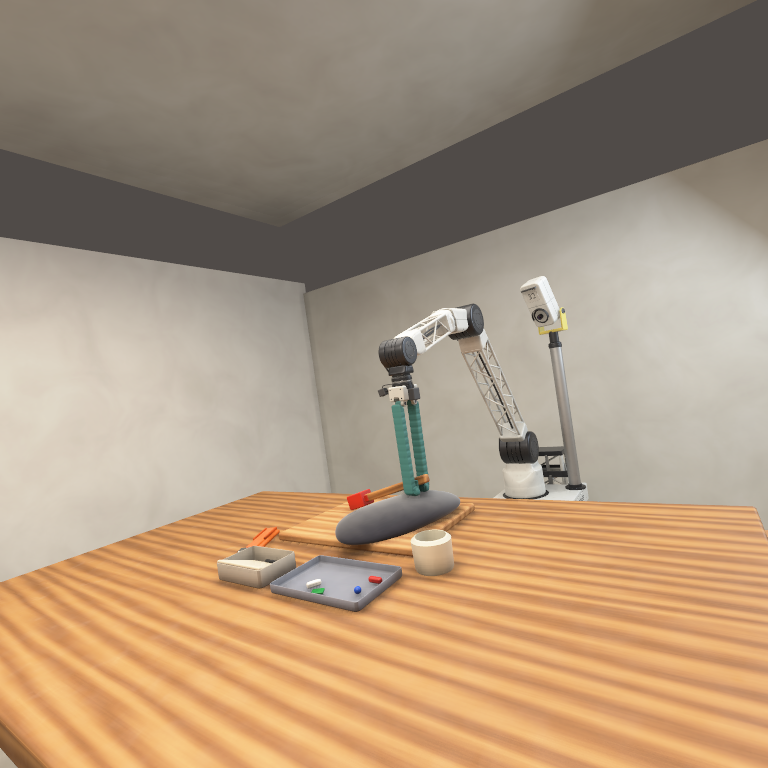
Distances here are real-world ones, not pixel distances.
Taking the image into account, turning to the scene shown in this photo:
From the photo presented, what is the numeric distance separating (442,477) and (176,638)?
268.5cm

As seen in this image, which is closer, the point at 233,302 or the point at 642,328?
the point at 642,328

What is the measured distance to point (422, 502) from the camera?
1.286 metres

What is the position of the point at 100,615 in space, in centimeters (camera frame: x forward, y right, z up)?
(102.0, -65.2, -53.3)

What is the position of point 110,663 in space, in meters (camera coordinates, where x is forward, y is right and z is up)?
(0.808, -0.499, -0.510)

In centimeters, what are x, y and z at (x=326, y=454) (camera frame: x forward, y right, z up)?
(407.1, -52.8, -64.8)

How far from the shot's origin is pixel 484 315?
10.205 feet

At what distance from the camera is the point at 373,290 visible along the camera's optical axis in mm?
3632

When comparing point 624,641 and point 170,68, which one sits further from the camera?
point 170,68

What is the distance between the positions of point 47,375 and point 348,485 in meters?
2.360

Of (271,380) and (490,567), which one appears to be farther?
(271,380)

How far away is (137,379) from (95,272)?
2.222 feet

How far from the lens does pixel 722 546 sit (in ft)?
3.032

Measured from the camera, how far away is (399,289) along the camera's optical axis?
11.451 feet

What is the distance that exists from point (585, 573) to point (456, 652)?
353mm

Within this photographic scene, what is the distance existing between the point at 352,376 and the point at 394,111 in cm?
198.2

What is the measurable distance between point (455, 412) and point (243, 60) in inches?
95.98

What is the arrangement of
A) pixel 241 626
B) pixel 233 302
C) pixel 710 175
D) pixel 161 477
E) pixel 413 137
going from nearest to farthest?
pixel 241 626
pixel 710 175
pixel 161 477
pixel 413 137
pixel 233 302

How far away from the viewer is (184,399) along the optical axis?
3.020 meters

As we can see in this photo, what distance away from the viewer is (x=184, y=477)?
2955mm

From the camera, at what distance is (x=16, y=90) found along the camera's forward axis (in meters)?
2.121

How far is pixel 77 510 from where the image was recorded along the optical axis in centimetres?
243.7

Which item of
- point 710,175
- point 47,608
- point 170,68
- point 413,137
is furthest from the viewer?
point 413,137
